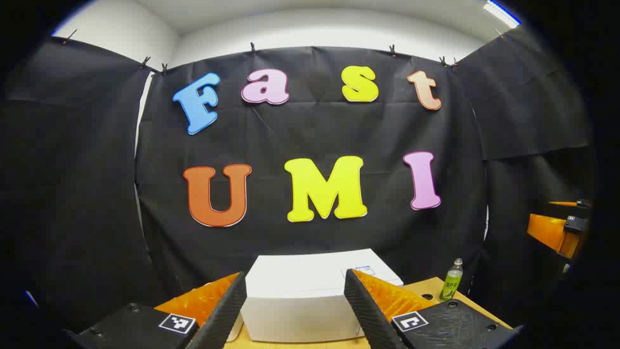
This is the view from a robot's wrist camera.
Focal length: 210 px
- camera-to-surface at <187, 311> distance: 6.9 cm
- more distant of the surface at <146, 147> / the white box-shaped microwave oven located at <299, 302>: the surface at <146, 147>
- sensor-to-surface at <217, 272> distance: 72.1 cm
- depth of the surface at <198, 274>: 71.7 cm
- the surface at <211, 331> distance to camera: 5.9 cm
